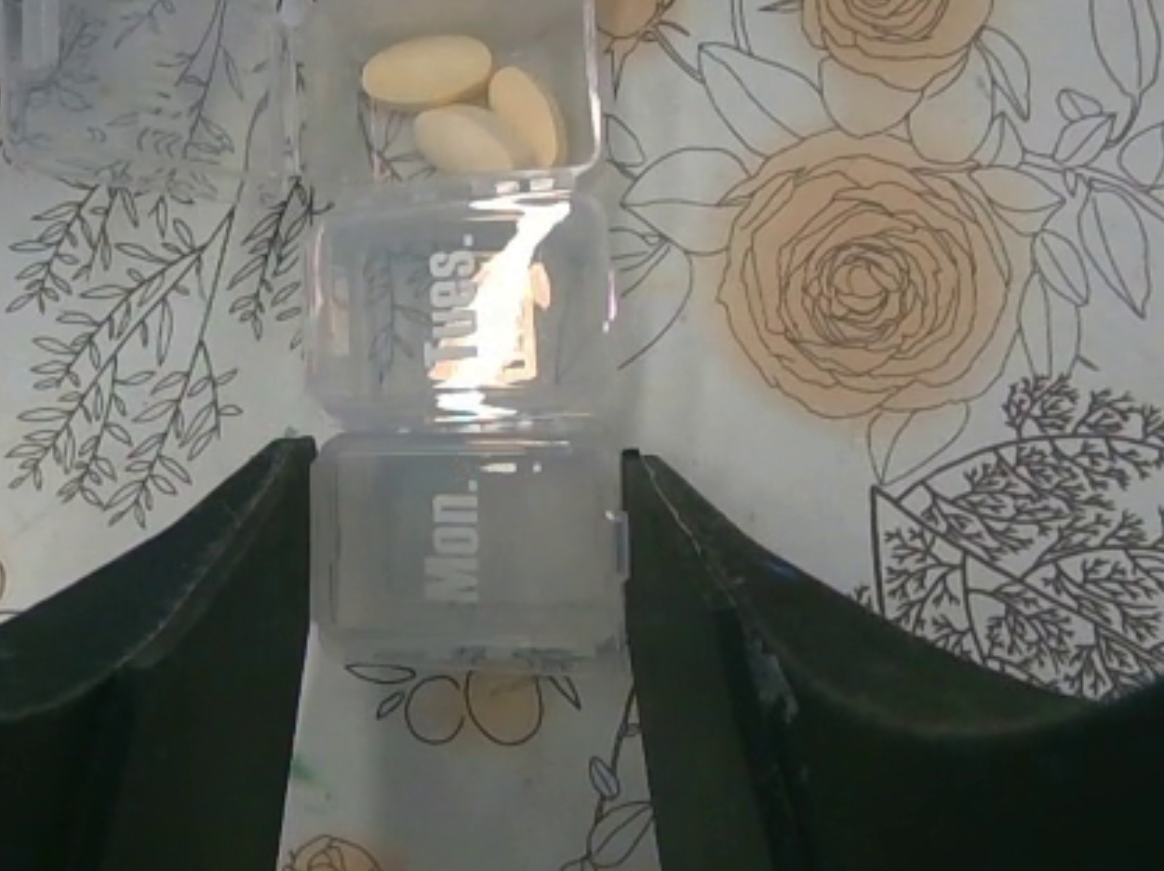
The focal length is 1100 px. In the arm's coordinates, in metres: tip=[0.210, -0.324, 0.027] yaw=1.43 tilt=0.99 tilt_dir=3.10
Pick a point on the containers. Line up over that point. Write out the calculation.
Containers: at (461, 333)
Going straight down, the gripper lands at: (470, 474)
Gap right in the image ≈ -0.002 m
Gap up in the image ≈ 0.020 m
Image right, in the arm's axes = (cos(yaw), sin(yaw)) = (cos(1.43), sin(1.43)) = (0.140, 0.990)
Image up, in the arm's axes = (-sin(yaw), cos(yaw)) = (-0.990, 0.140)
Move = gap right * image right + gap up * image up = -0.002 * (0.140, 0.990) + 0.020 * (-0.990, 0.140) = (-0.020, 0.001) m
Goal = tip + move = (0.210, -0.324) + (-0.020, 0.001) = (0.190, -0.323) m
Length of the move = sqrt((-0.020)^2 + 0.001^2) = 0.02002 m
Lined up before moving (within 0.02 m)? 0.02002 >= 0.02, so no
